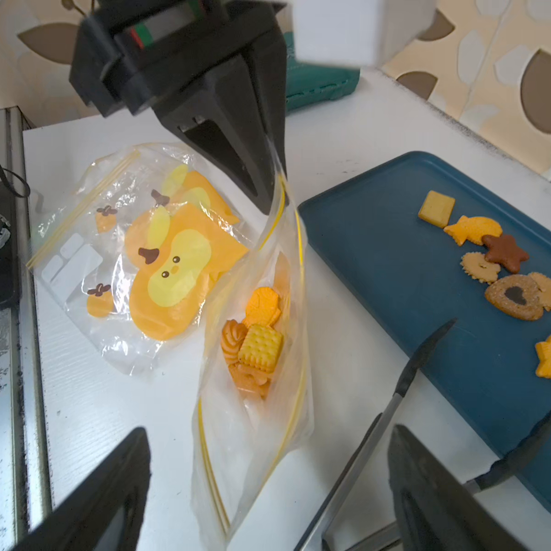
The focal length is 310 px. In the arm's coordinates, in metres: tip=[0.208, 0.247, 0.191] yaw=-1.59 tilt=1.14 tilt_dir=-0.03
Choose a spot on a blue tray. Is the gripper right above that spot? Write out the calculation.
Blue tray: at (392, 257)
Going straight down, the gripper lands at: (256, 500)
Offset right in the image ≈ 0.159 m
Offset up in the image ≈ 0.225 m
Image right, in the arm's axes = (cos(yaw), sin(yaw)) = (cos(-1.59), sin(-1.59)) = (-0.019, -1.000)
Image up, in the arm's axes = (-sin(yaw), cos(yaw)) = (1.000, -0.019)
Move = offset right * image right + offset up * image up = 0.159 * (-0.019, -1.000) + 0.225 * (1.000, -0.019) = (0.222, -0.163) m
Target = tip + move = (0.208, 0.247) + (0.222, -0.163) = (0.430, 0.084) m
Length of the move = sqrt(0.222^2 + (-0.163)^2) = 0.275 m
Lined up (within 0.02 m)? 0.275 >= 0.02, so no
